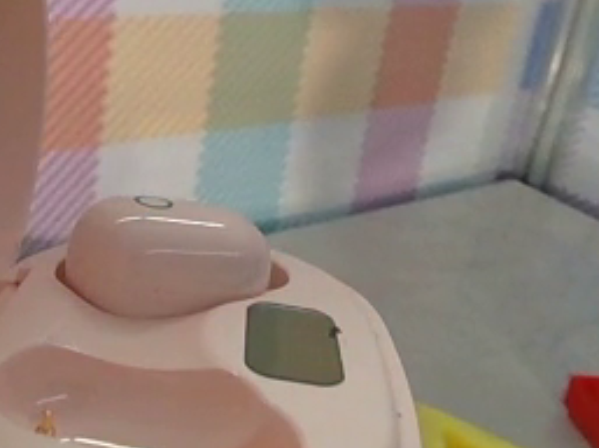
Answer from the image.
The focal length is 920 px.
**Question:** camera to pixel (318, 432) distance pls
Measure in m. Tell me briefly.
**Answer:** Close to 0.069 m.

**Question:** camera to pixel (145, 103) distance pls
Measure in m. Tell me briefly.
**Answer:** Close to 0.604 m.

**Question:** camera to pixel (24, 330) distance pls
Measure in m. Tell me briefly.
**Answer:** Close to 0.078 m.

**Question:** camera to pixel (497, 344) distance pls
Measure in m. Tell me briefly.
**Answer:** Close to 0.630 m.

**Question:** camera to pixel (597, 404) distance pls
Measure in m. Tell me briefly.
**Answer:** Close to 0.549 m.

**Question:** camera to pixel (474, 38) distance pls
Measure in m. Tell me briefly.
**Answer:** Close to 0.832 m.

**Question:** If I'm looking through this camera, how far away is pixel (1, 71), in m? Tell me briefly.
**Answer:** Roughly 0.100 m.

